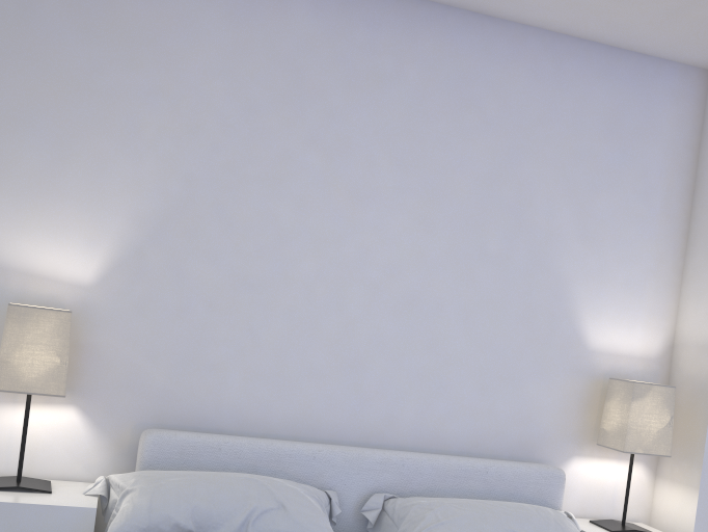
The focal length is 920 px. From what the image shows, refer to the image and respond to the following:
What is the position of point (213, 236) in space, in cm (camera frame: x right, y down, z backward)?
(-50, -10, -332)

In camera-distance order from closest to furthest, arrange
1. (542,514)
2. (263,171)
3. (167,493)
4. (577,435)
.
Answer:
(167,493) < (542,514) < (263,171) < (577,435)

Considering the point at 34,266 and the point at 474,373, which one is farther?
the point at 474,373

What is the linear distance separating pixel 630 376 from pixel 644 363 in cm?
8

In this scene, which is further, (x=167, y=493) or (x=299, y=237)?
(x=299, y=237)

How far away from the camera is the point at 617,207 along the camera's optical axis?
3.71m

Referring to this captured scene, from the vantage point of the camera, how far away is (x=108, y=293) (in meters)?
3.22

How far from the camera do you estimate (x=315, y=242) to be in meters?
3.40

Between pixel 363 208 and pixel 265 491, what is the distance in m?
1.14

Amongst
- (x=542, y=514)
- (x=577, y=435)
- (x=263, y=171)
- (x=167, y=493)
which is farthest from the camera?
(x=577, y=435)

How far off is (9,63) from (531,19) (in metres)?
1.87

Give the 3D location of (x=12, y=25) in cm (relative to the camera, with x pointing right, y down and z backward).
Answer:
(-112, -79, -319)

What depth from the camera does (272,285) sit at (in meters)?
3.36

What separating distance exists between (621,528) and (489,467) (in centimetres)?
58

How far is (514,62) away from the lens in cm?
362

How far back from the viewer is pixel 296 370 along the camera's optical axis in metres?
3.37

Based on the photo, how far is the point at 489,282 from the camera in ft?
11.7

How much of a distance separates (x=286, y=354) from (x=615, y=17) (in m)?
1.73

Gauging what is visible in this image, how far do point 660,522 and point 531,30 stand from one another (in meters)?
2.04

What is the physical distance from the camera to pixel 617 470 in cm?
367

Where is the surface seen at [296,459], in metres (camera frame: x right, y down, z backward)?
(-0.20, 0.68, -3.18)

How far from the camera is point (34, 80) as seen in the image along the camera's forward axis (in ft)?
10.5

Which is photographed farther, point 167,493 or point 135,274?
point 135,274
